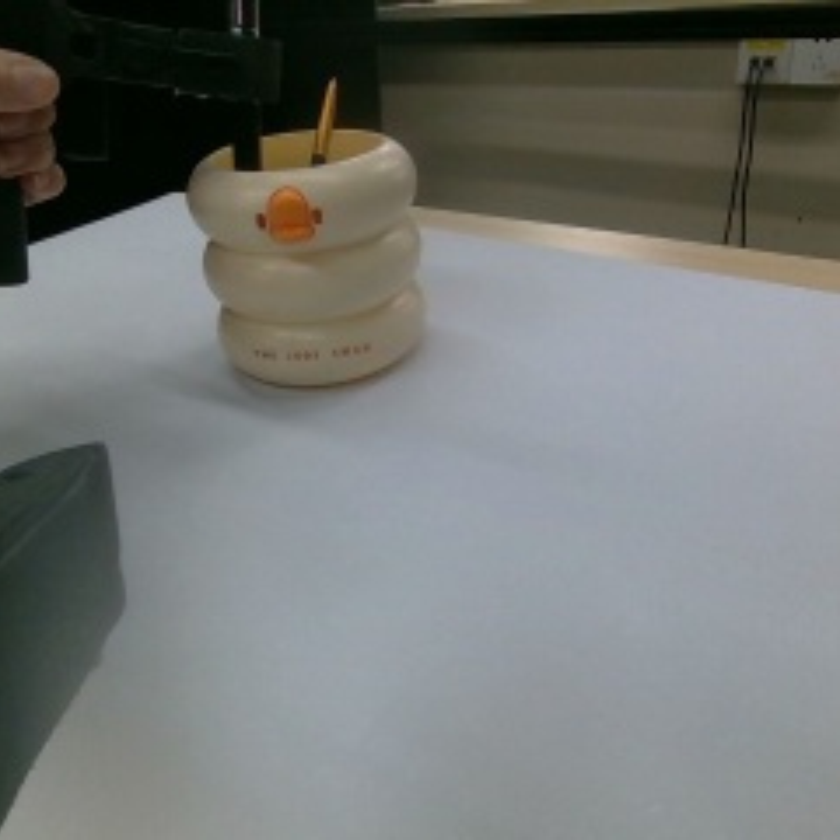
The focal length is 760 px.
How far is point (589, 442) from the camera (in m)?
0.30
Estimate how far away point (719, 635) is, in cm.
21.0
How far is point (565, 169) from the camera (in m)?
1.57
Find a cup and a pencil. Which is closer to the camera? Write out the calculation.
Cup: pixel (306, 225), depth ≈ 30.1 cm
Pencil: pixel (330, 110), depth ≈ 36.5 cm
Depths: 30.1 < 36.5
Answer: cup
